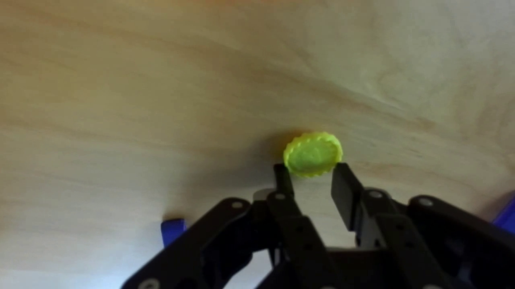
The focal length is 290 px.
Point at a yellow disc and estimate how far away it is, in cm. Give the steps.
Position in the image: (313, 155)
Endpoints: (283, 159), (342, 148)
Apparent size = √((342 − 283)² + (159 − 148)²) = 60 px
Physical size ≈ 3.3 cm
Distance = focal length × physical size / apparent size = 290 × 3.3 / 60 = 15.9 cm
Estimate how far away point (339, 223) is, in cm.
22.1
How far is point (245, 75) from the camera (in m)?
0.13
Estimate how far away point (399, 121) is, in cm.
16.4
